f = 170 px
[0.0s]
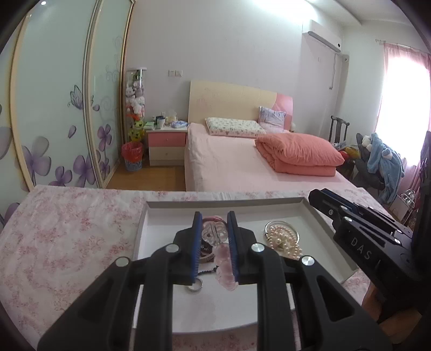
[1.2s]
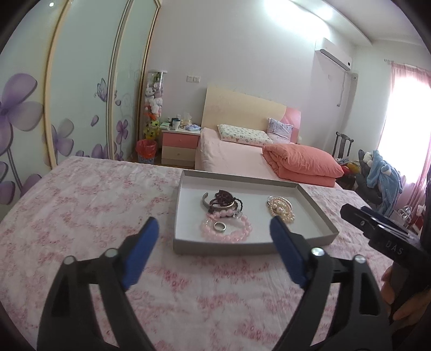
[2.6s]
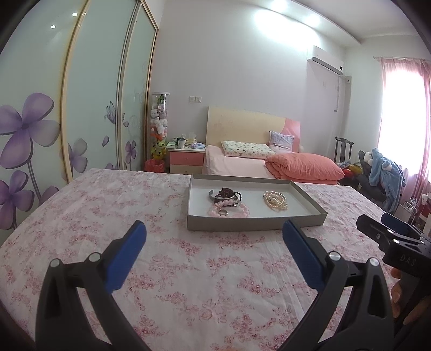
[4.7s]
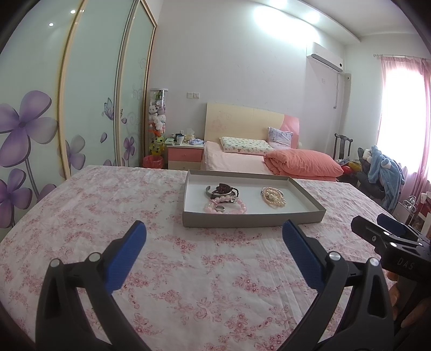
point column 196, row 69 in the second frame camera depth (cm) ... 184
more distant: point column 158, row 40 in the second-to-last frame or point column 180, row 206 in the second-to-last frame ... point column 158, row 40 in the second-to-last frame
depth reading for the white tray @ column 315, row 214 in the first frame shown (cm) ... 29
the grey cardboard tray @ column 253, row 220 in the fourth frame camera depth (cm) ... 30
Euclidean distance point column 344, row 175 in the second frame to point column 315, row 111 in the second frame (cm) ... 116
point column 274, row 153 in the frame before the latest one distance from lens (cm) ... 200
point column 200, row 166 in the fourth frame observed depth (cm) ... 212
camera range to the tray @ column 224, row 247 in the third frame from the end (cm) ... 22
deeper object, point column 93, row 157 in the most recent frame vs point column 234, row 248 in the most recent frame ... point column 93, row 157 in the most recent frame
